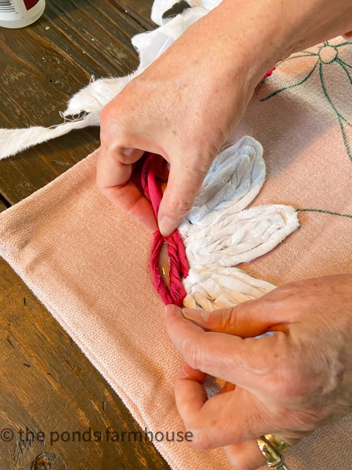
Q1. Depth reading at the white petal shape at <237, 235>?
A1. 14 inches

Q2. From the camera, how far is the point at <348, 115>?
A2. 16 inches

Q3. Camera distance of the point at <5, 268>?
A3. 14 inches

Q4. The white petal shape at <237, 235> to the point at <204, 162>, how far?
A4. 2 inches

